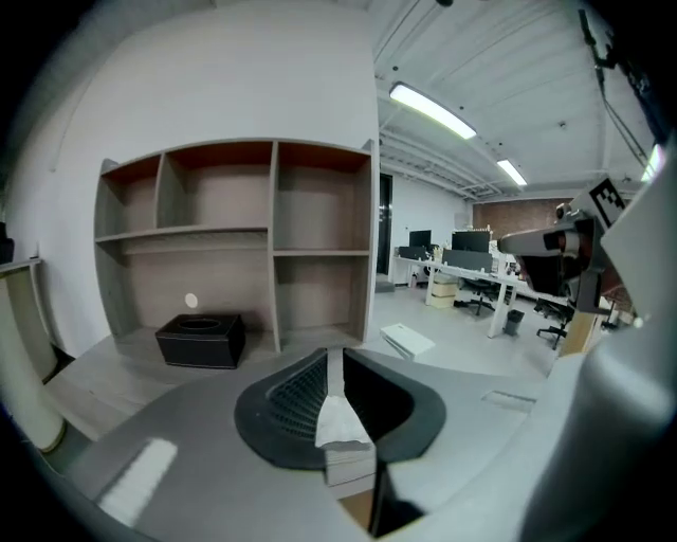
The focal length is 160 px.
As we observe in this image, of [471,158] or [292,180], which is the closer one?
[292,180]

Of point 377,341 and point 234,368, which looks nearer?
point 234,368

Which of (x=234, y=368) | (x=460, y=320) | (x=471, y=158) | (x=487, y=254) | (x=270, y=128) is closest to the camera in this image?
(x=234, y=368)

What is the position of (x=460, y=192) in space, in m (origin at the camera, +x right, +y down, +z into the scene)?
(3.350, -2.145, 3.505)

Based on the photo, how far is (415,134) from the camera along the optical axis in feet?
6.574

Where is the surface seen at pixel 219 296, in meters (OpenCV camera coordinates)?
(-0.376, 0.086, 0.428)

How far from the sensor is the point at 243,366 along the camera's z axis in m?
0.312

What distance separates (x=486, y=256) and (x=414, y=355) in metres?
1.589

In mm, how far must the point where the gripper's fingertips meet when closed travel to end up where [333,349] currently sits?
347

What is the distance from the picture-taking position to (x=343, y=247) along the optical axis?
521mm

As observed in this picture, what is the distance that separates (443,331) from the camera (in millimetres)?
1681

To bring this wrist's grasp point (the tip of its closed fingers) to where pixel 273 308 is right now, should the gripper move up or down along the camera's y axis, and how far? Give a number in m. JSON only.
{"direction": "down", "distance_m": 0.040}

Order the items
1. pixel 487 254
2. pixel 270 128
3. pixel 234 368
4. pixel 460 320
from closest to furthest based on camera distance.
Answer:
pixel 234 368
pixel 270 128
pixel 487 254
pixel 460 320

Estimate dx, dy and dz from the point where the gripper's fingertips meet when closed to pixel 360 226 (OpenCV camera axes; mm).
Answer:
(54, -184, 351)

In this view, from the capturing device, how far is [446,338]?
1.542 meters

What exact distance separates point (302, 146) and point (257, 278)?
0.390 meters

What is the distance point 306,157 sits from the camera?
0.386 metres

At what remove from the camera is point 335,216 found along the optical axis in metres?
0.497

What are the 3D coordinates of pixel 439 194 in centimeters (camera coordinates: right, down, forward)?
(274.7, -207.2, 370.0)

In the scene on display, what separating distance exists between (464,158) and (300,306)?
12.896ft

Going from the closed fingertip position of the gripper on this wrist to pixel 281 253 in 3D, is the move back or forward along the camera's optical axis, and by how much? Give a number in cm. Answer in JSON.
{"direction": "forward", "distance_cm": 23.7}

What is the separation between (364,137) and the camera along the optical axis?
474 millimetres

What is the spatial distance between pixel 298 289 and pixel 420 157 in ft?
11.030

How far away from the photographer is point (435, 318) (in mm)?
2067

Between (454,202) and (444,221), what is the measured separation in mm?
766

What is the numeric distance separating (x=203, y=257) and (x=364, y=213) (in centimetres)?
49.8

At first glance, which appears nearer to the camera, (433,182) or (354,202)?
(354,202)
